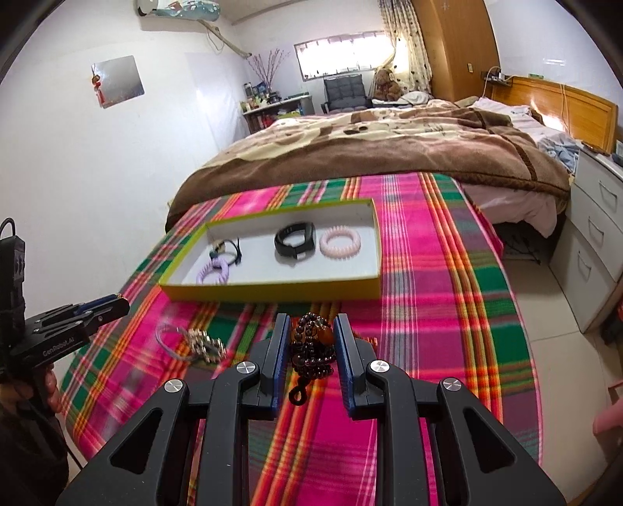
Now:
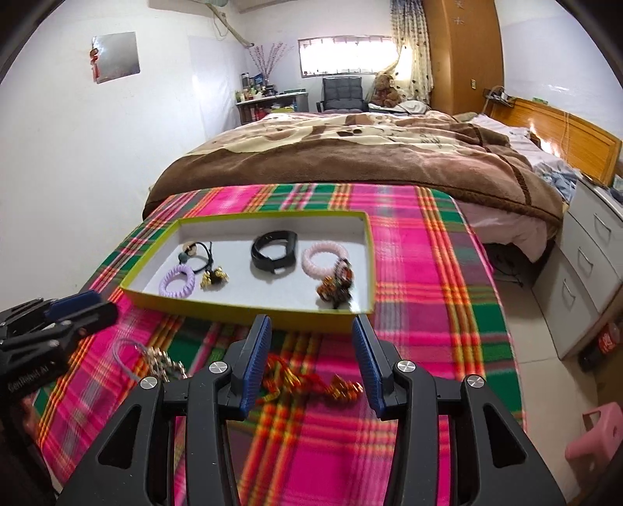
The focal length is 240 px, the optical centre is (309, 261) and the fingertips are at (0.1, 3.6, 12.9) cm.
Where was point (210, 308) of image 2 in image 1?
[243, 289]
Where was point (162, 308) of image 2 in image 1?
[198, 298]
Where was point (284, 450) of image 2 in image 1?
[313, 402]
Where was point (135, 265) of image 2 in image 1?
[169, 267]
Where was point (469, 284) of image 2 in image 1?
[470, 251]
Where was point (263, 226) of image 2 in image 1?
[283, 220]
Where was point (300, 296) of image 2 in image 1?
[320, 273]
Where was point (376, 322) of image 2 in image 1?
[388, 289]
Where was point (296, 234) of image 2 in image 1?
[313, 225]
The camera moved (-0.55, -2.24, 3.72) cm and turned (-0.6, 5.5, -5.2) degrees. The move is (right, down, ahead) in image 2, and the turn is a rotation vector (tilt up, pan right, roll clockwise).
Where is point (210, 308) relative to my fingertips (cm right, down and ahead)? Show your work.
Same point in image 1: (243, 289)
Lens distortion: too large to triangulate
Depth by eye ~ 19.6 cm
Right of the camera ~ -8.7 cm
Down from the camera ~ 4.1 cm
Offset = (right, down, depth) - fingertips = (-8.7, 4.1, 19.6) - (0.1, 3.6, 12.9) = (-8.8, 0.5, 6.7) cm
Between the fingers? no
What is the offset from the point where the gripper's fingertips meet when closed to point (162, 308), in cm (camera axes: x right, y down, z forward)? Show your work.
Same point in image 1: (198, 298)
Lens distortion: too large to triangulate
Depth by eye ~ 21.7 cm
Right of the camera ~ -15.6 cm
Down from the camera ~ 4.9 cm
Offset = (right, down, depth) - fingertips = (-15.6, 4.9, 21.7) - (0.1, 3.6, 12.9) = (-15.7, 1.3, 8.8) cm
Between the fingers? no
